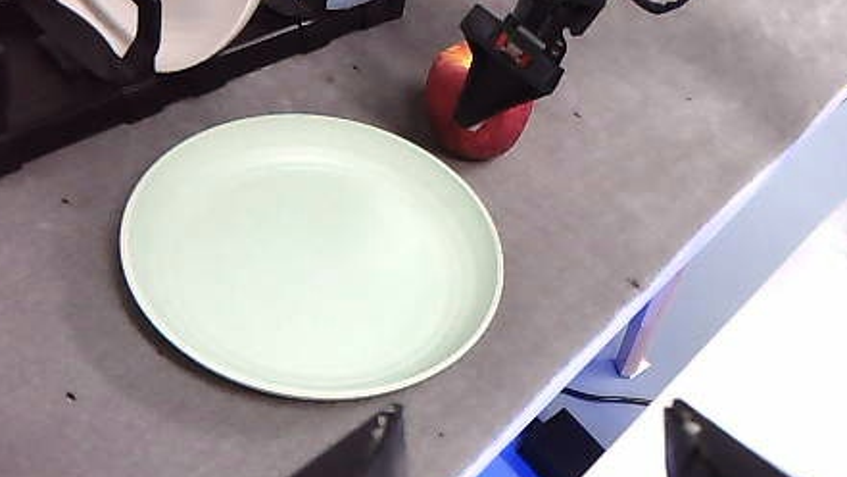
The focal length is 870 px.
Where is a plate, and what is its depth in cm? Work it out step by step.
Pixel: (306, 254)
Opposite edges: (122, 239), (503, 274)
Apparent size = √((503 - 122)² + (274 - 239)²) = 383 px
Actual size ≈ 20.0 cm
Distance = focal length · actual size / apparent size = 870 · 20.0 / 383 = 45.4 cm
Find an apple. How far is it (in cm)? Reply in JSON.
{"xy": [481, 143], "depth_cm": 56.4}
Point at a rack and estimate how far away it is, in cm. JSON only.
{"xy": [54, 91], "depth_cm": 51.0}
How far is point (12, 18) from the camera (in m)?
0.532
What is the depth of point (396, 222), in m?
0.524
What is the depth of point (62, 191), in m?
0.476
